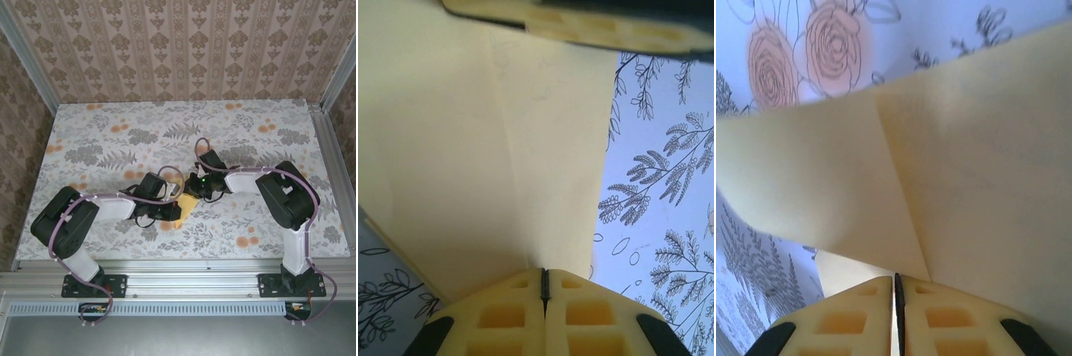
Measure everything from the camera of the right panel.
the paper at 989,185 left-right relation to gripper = right
